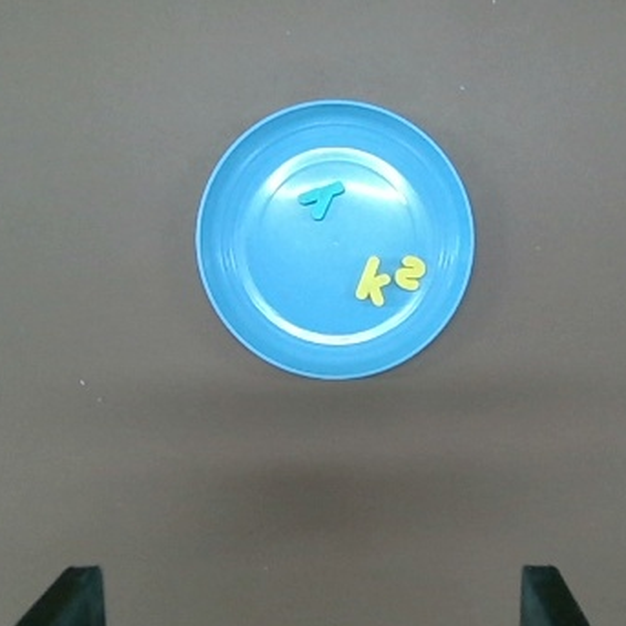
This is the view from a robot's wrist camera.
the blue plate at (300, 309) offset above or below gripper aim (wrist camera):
up: 3.4 cm
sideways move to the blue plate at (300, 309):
left: 3.5 cm
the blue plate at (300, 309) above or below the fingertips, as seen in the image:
above
